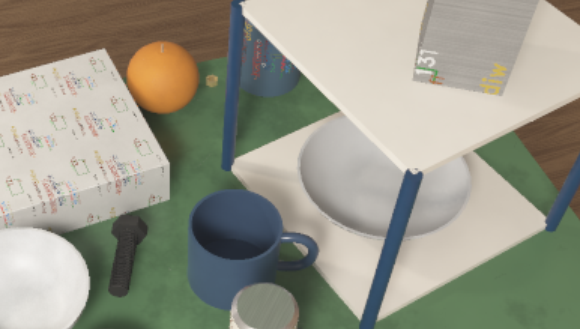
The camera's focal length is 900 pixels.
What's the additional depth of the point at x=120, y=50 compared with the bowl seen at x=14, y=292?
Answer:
1.526 meters more distance.
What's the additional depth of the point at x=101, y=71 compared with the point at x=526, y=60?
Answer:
0.179 meters more distance.
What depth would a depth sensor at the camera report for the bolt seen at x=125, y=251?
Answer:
Maybe 0.861 meters.
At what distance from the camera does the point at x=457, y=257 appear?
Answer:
Its depth is about 0.918 meters.
